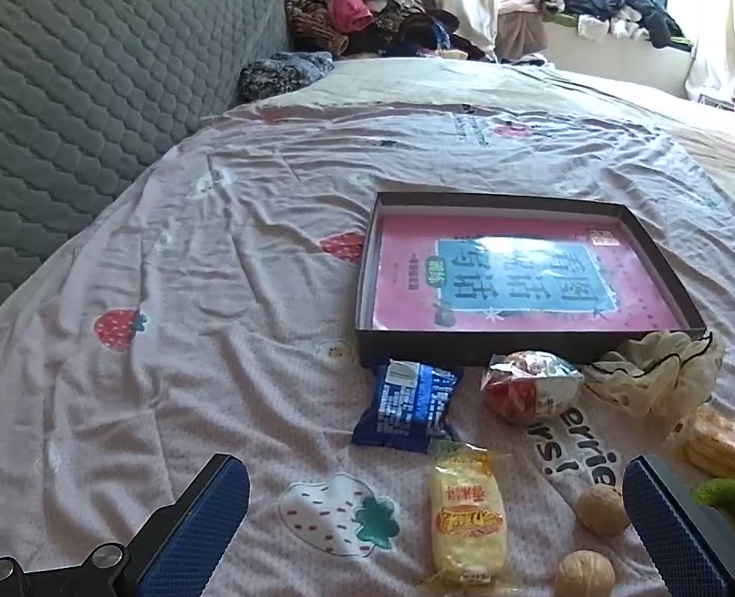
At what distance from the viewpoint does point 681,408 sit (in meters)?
0.253

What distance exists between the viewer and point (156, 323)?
0.394 metres

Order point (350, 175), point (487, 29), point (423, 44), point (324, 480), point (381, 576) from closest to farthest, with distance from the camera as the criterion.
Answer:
point (381, 576)
point (324, 480)
point (350, 175)
point (423, 44)
point (487, 29)

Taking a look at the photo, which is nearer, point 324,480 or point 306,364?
point 324,480

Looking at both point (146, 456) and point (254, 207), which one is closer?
point (146, 456)

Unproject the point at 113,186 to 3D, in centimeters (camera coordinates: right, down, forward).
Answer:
(-44.5, -19.5, 67.3)

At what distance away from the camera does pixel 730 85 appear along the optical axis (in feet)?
7.783

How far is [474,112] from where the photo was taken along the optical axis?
2.891 ft

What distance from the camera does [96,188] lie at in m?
0.631

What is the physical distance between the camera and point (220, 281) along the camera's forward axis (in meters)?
0.447

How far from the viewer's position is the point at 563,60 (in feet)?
8.657

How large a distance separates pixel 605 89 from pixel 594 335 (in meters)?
1.371

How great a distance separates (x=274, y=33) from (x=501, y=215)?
1180 mm

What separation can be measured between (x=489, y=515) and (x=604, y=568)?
73 mm

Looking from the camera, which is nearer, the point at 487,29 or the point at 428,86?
the point at 428,86

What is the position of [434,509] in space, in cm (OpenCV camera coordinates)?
(3.5, 11.8, 23.1)

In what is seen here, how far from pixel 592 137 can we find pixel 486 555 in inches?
32.79

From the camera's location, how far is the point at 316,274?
1.473 feet

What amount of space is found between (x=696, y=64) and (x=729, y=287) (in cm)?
348.4

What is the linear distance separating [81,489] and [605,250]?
21.92 inches

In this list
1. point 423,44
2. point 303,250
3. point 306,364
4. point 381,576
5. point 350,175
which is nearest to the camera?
point 381,576

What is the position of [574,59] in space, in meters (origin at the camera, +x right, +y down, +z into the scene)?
(1.390, -1.742, 2.625)

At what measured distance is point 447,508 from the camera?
0.738 ft
